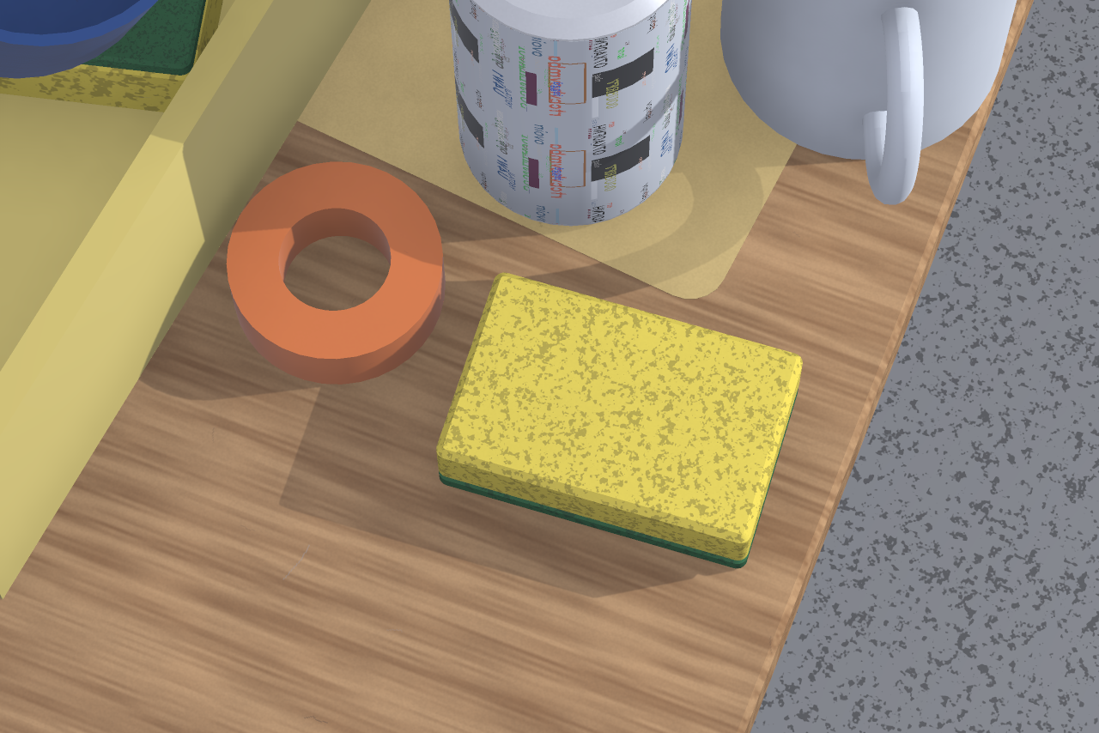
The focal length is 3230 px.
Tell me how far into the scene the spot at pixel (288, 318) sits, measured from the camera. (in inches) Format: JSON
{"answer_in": 35.8}
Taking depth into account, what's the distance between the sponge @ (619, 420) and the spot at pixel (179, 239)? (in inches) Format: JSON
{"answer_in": 5.2}
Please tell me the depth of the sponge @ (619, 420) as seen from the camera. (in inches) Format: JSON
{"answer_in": 35.1}
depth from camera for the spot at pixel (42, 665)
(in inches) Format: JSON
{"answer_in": 35.1}
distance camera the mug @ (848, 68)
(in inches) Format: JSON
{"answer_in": 35.3}
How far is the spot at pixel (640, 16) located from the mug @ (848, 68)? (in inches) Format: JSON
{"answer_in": 3.5}
